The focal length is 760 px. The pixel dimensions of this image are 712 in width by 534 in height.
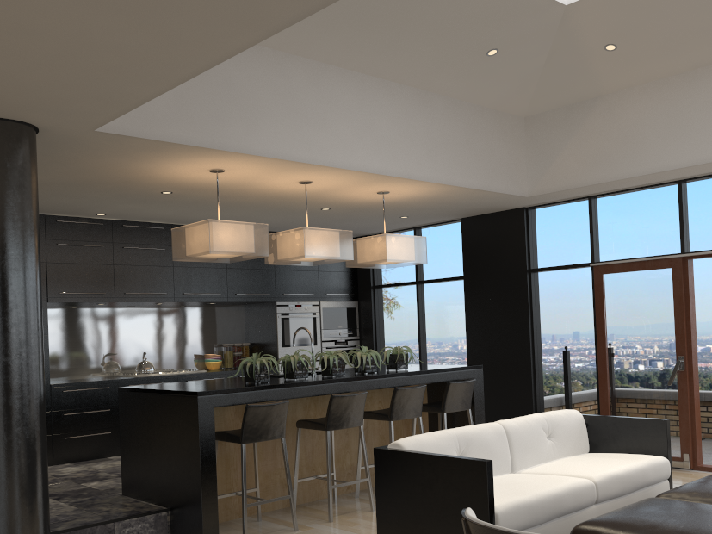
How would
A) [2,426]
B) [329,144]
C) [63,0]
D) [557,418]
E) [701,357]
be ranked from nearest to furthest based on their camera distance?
[63,0] < [2,426] < [557,418] < [329,144] < [701,357]

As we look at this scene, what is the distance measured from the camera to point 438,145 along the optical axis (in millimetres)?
7010

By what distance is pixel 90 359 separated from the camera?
27.6ft

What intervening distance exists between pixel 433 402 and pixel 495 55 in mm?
3113

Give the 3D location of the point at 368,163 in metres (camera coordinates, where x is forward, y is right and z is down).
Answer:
(6.37, 0.10, -0.85)

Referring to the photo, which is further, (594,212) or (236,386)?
(594,212)

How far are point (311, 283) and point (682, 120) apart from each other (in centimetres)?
481

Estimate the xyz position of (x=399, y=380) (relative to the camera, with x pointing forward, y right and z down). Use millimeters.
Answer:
(6364, 362, 954)

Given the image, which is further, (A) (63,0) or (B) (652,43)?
(B) (652,43)

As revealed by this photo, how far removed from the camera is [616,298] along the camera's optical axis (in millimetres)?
7750

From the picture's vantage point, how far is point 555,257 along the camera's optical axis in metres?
8.37

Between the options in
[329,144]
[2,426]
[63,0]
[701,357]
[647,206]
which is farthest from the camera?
[701,357]

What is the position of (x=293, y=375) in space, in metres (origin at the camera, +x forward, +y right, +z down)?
(5.95, -0.50, 0.86)

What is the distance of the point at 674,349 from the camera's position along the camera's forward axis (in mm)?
7305

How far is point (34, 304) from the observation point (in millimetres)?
4412

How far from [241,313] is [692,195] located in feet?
17.9

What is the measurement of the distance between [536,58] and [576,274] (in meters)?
2.41

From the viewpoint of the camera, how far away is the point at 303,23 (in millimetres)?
5579

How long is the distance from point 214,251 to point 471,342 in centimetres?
431

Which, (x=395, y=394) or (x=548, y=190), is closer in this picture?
(x=395, y=394)

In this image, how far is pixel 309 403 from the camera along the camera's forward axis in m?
6.41

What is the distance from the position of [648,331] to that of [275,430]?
4068mm

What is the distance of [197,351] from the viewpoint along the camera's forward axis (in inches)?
369
